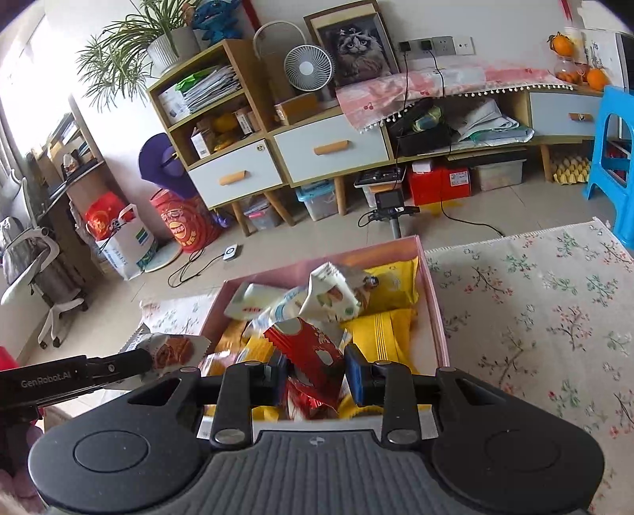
Depth-wise, of the red packet located at (313, 353) and the pole located at (396, 227), the nearer is the red packet.
Looking through the camera, pixel (222, 270) is about 116.1 cm away.
Pixel (403, 128) sits 83.7 cm from the camera.
Pixel (418, 94) is at a depth of 76.1 cm.
Given pixel (365, 76) and pixel (372, 93), the farther one from the lens is pixel (365, 76).
Looking at pixel (206, 191) and pixel (134, 195), the one further back is pixel (134, 195).
A string stretched from the red packet located at (313, 353) to pixel (403, 128) would measure 93.0 cm.
